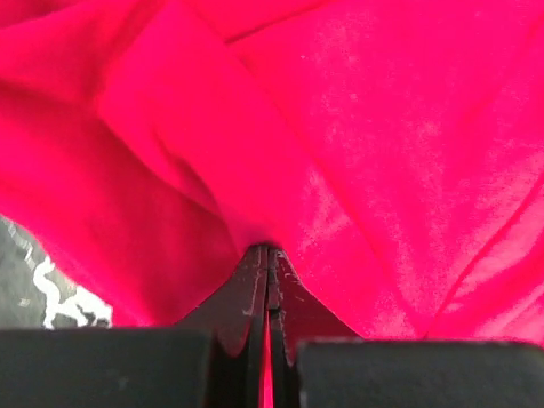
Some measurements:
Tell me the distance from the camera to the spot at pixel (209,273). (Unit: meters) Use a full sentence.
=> Relative to the camera, the spot at pixel (209,273) sits at a depth of 0.145 m.
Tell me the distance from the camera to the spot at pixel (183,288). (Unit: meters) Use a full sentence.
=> Relative to the camera, the spot at pixel (183,288) sits at a depth of 0.144 m.
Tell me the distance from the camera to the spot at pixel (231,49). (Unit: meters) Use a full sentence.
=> Relative to the camera, the spot at pixel (231,49) sits at a depth of 0.126 m.
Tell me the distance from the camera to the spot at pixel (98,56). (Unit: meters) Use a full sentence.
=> Relative to the camera, the spot at pixel (98,56) sits at a depth of 0.119 m.
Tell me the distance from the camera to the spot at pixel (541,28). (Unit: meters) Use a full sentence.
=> Relative to the camera, the spot at pixel (541,28) sits at a depth of 0.136 m.
